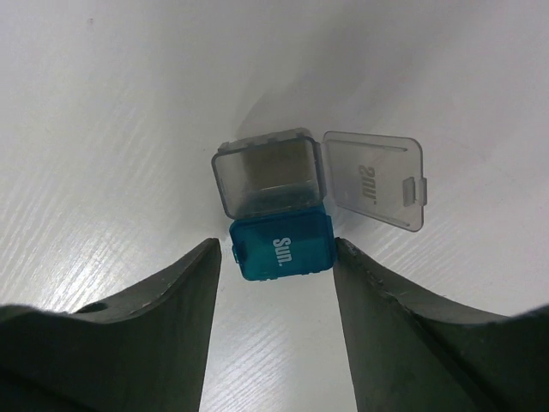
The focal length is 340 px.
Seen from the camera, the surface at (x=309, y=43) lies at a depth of 0.122 m.
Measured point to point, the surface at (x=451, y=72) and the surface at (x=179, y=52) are 0.102 m apart.
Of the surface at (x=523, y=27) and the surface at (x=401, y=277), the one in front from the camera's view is the surface at (x=401, y=277).
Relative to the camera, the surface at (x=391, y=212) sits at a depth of 0.098 m.
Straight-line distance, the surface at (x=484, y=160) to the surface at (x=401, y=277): 0.075 m.
